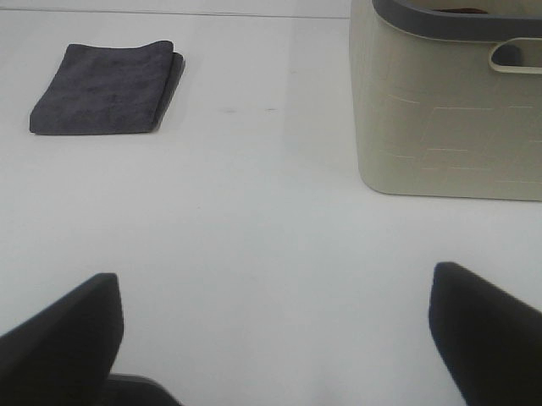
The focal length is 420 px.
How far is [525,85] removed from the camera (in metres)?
0.31

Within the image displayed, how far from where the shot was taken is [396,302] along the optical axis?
36.5 centimetres

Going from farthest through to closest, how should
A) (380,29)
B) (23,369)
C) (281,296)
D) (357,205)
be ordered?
(357,205) > (281,296) > (380,29) > (23,369)

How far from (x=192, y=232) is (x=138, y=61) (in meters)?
0.30

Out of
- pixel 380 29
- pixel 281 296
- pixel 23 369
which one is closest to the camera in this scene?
pixel 23 369

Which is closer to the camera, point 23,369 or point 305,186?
point 23,369

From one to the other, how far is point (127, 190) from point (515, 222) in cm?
39.5

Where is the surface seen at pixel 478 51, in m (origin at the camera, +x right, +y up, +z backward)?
(0.139, 0.093, -0.288)

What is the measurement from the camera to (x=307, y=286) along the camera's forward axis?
0.38 metres

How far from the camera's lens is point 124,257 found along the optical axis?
0.41 meters

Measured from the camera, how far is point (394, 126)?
0.36 m

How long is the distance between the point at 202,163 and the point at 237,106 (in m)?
0.11

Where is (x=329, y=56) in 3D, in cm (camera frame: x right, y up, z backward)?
(8.5, 19.3, -61.8)

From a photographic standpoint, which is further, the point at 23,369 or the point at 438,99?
the point at 438,99

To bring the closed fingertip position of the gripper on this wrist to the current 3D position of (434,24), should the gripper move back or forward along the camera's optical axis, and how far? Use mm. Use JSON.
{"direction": "forward", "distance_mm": 155}

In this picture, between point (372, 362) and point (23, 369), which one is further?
point (372, 362)

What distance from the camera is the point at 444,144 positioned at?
365 mm

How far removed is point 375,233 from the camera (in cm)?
41.3

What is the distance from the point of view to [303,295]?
1.225 feet

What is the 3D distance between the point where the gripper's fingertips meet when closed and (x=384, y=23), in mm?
246

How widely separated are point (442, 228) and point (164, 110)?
1.197 ft

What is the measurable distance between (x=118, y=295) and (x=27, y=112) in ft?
1.77

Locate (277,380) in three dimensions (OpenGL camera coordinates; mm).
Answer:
(5, -148, -329)

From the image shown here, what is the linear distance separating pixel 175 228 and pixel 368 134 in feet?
0.69

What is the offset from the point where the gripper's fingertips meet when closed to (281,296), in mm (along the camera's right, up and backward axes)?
(9, -64, -254)

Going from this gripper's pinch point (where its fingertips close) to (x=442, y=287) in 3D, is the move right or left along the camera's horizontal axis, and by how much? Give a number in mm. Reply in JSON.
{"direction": "right", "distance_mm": 45}

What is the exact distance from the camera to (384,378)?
0.33 m
